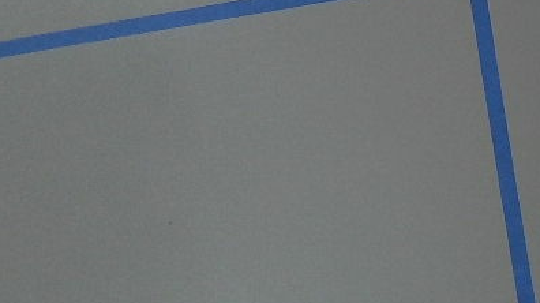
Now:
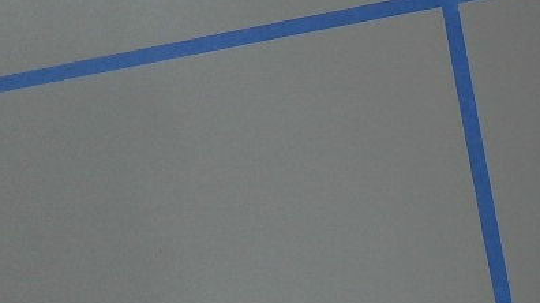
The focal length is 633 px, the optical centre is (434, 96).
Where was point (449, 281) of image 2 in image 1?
[467, 263]
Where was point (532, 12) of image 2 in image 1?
out of view
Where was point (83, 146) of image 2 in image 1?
[90, 115]
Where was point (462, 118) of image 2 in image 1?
[486, 94]
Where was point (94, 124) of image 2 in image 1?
[101, 93]
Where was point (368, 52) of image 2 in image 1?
[389, 24]
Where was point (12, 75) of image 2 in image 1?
[17, 40]
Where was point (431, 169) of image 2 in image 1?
[452, 147]
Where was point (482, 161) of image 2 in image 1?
[504, 140]
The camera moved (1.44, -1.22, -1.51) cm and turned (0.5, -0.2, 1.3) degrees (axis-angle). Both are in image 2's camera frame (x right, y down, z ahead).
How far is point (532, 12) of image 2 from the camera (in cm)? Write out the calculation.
Same point in image 1: out of view, so can't triangulate
Estimated depth ≈ 39.0 cm
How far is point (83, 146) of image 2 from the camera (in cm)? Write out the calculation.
Same point in image 1: (90, 115)
Lens distortion: small
With the camera's turn undone = (90, 115) rotated by (-0.5, 0.2, -1.3) degrees = (93, 128)
Disparity in y = 128 - 146 = -18 px
Pixels from centre = 128 - 96 = 32 px
Depth = (focal length · move down - pixels from centre · move ahead) / disparity = (633 · (-1.22) - 32 · (-1.51)) / (-18) = (-772.26 - (-48.32)) / (-18) = -723.94 / (-18) = 40.2 cm
